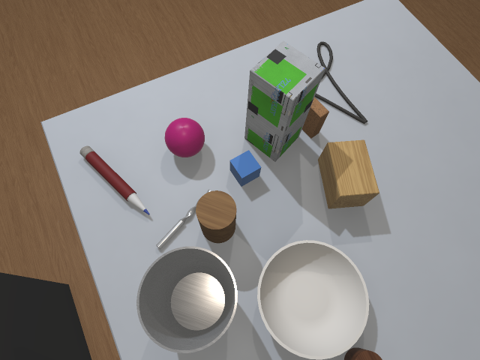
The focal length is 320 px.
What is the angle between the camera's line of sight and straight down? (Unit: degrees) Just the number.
23
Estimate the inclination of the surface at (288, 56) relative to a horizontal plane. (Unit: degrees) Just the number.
0
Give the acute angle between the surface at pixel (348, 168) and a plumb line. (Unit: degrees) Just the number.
90
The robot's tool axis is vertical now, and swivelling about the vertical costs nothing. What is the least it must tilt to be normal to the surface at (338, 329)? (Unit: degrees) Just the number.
44
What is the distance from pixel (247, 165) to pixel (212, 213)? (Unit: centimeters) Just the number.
9.4
